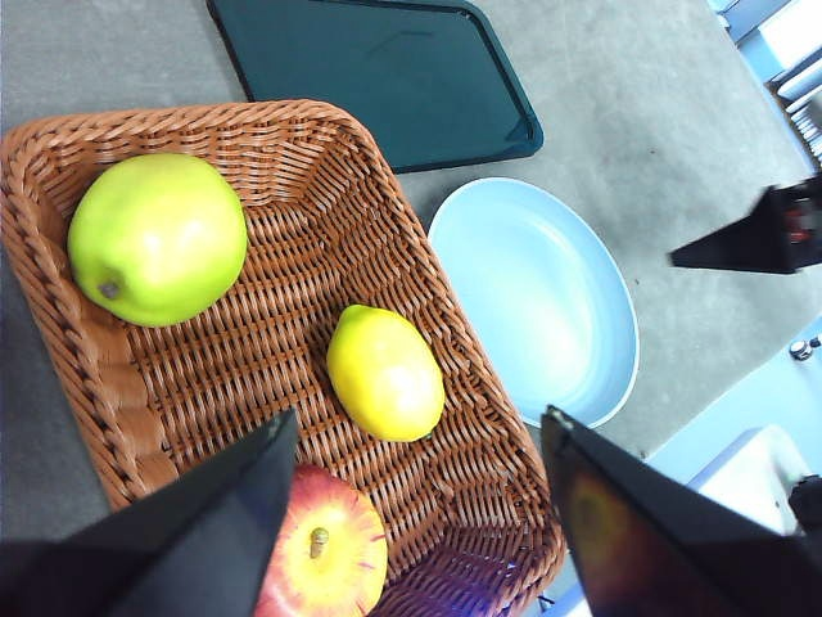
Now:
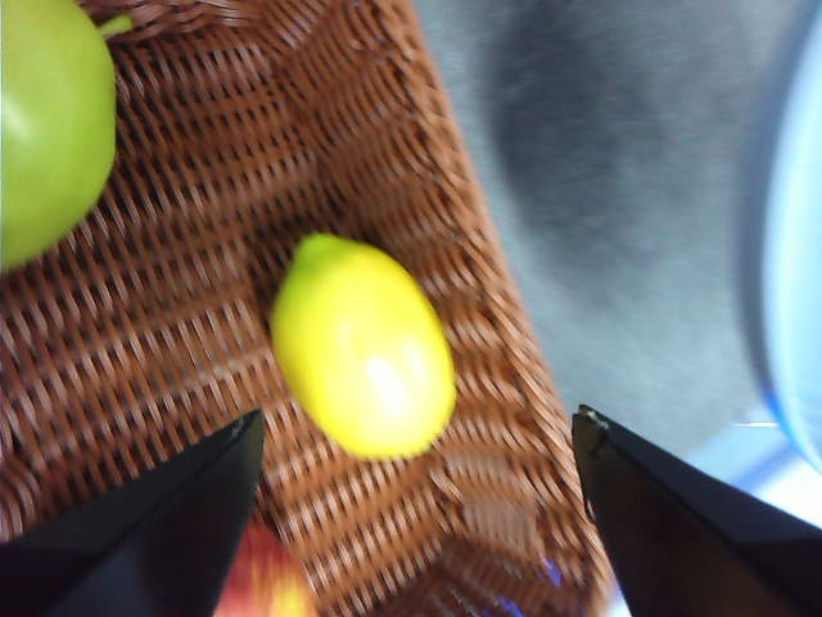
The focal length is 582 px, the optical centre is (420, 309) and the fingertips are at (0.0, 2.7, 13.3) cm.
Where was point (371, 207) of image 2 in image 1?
[378, 297]
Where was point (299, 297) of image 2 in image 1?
[350, 335]
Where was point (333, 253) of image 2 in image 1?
[367, 311]
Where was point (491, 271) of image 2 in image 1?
[460, 321]
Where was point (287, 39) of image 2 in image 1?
[320, 206]
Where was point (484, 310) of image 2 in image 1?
[459, 347]
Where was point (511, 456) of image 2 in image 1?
[486, 448]
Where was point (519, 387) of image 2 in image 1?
[486, 393]
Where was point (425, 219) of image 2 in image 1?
[415, 297]
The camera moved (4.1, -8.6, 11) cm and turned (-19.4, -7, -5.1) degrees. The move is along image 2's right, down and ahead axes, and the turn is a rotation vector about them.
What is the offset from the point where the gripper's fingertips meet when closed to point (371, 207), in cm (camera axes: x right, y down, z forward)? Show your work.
Same point in image 1: (378, 297)
Lens distortion: small
With the camera's turn undone = (378, 297) rotated by (19.4, 7, 5.1) degrees = (460, 90)
Shift in y = 90 − 207 = -117 px
Pixels from centre = 90 − 309 = -219 px
Depth = (focal length × move down − pixels from centre × move ahead) ÷ shift = (582 × (-8.6) − (-219) × 11) ÷ (-117) = (-5005.2 − (-2409)) ÷ (-117) = -2596.2 ÷ (-117) = 22.2 cm
Right of the camera = (x − centre x) × depth ÷ focal length = (371 − 420) × 22.2 ÷ 582 = -1.9 cm
Down from the camera = (y − centre y) × depth ÷ focal length = (207 − 309) × 22.2 ÷ 582 = -3.9 cm
From the fingertips = (right, down, depth) − fingertips = (-1.9, -3.9, 22.2) − (0.0, 2.7, 13.3) = (-1.9, -6.6, 8.9) cm
Between the fingers? no
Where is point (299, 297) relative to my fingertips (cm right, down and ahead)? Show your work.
Same point in image 1: (350, 335)
Lens distortion: small
With the camera's turn undone = (350, 335) rotated by (19.4, 7, 5.1) degrees = (427, 130)
Shift in y = 130 − 297 = -167 px
Pixels from centre = 130 − 309 = -179 px
Depth = (focal length × move down − pixels from centre × move ahead) ÷ shift = (582 × (-8.6) − (-179) × 11) ÷ (-167) = (-5005.2 − (-1969)) ÷ (-167) = -3036.2 ÷ (-167) = 18.2 cm
Right of the camera = (x − centre x) × depth ÷ focal length = (299 − 420) × 18.2 ÷ 582 = -3.8 cm
Down from the camera = (y − centre y) × depth ÷ focal length = (297 − 309) × 18.2 ÷ 582 = -0.4 cm
From the fingertips = (right, down, depth) − fingertips = (-3.8, -0.4, 18.2) − (0.0, 2.7, 13.3) = (-3.8, -3.1, 4.9) cm
Between the fingers? no
